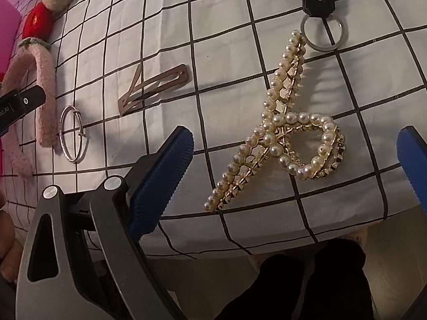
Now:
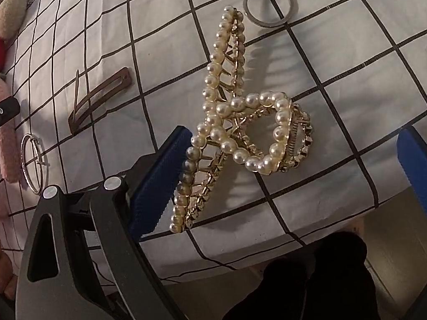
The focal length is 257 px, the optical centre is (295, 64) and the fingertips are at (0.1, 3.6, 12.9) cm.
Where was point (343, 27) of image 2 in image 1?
[384, 60]
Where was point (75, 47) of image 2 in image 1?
[132, 34]
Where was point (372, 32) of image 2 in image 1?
[408, 68]
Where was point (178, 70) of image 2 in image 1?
[234, 75]
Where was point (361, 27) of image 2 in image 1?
[399, 62]
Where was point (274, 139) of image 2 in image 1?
[317, 153]
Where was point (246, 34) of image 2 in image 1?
[304, 57]
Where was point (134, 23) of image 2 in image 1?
[195, 24]
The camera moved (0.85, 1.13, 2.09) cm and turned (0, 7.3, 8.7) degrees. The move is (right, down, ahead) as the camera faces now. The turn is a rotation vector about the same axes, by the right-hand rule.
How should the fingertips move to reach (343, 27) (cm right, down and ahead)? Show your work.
Match in image 1: (384, 60)
Lens distortion: small
With the camera's turn undone = (384, 60) rotated by (0, -7.3, -8.7) degrees = (347, 50)
Shift in y = 50 - 27 = 23 px
Pixels from centre = 50 - 64 = -14 px
Depth = (focal length · move down - pixels from centre · move ahead) / shift = (257 · 1.13 - (-14) · 2.09) / 23 = (290.41 - (-29.26)) / 23 = 319.67 / 23 = 13.9 cm
Right of the camera = (x - centre x) · depth / focal length = (343 - 295) · 13.9 / 257 = 2.6 cm
Down from the camera = (y - centre y) · depth / focal length = (27 - 64) · 13.9 / 257 = -2.0 cm
From the fingertips = (right, down, depth) - fingertips = (2.6, -2.0, 13.9) - (0.1, 3.6, 12.9) = (2.5, -5.6, 1.0) cm
Between the fingers? no
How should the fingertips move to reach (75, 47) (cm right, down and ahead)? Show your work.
Match in image 1: (132, 34)
Lens distortion: too large to triangulate
Depth ≈ 14.7 cm
Right of the camera ≈ -17.4 cm
Down from the camera ≈ -1.4 cm
From the fingertips = (right, down, depth) - fingertips = (-17.4, -1.4, 14.7) - (0.1, 3.6, 12.9) = (-17.5, -5.0, 1.8) cm
Between the fingers? no
